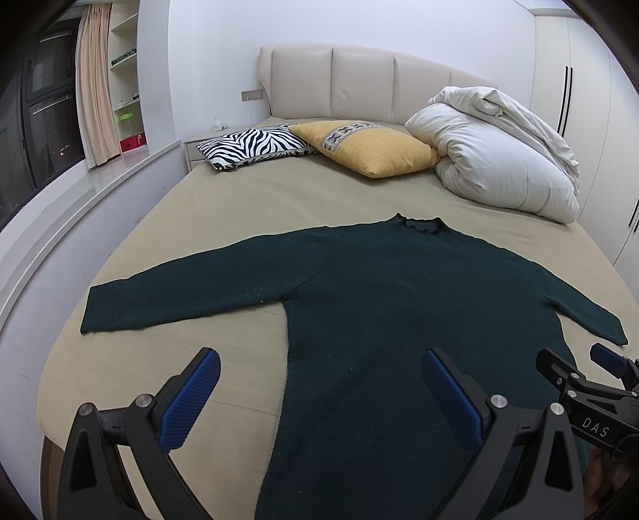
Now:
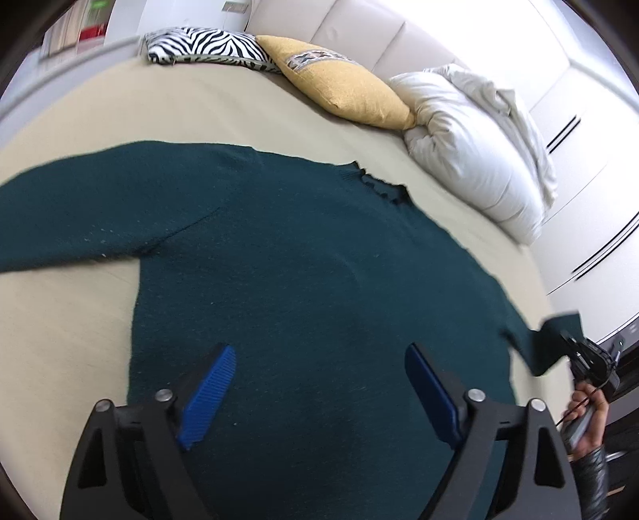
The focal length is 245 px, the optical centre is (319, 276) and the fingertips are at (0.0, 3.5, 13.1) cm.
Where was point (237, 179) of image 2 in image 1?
[324, 249]
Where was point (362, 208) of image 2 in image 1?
[408, 245]
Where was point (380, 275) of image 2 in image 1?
[428, 286]
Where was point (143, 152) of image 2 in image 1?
[260, 243]
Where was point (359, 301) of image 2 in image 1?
[416, 303]
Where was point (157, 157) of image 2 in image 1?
[270, 245]
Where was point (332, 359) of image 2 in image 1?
[402, 337]
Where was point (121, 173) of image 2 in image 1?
[252, 258]
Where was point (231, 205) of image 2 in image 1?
[326, 265]
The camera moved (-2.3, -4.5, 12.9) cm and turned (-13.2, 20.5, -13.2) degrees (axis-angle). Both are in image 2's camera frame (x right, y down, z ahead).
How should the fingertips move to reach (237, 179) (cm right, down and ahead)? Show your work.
In image 1: (324, 249)
Lens distortion: small
With the camera's turn undone = (324, 249) rotated by (13.2, -20.5, 13.2) degrees = (245, 177)
Shift in x = 245 - 237 = 8 px, too small to triangulate
Depth ≈ 20.6 cm
Right of the camera ≈ -7.7 cm
Down from the camera ≈ -9.0 cm
Offset = (right, down, depth) - fingertips = (-7.7, -9.0, 20.6) - (0.0, 3.5, 13.1) = (-7.7, -12.5, 7.5) cm
Is that point where the fingertips would close? no
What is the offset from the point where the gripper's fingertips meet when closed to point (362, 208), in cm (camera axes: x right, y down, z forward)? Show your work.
In image 1: (408, 245)
Lens distortion: too large to triangulate
Depth ≈ 28.1 cm
Right of the camera ≈ 5.1 cm
Down from the camera ≈ -8.1 cm
Offset = (right, down, depth) - fingertips = (5.1, -8.1, 28.1) - (0.0, 3.5, 13.1) = (5.1, -11.6, 15.0) cm
Is that point where the fingertips would close? no
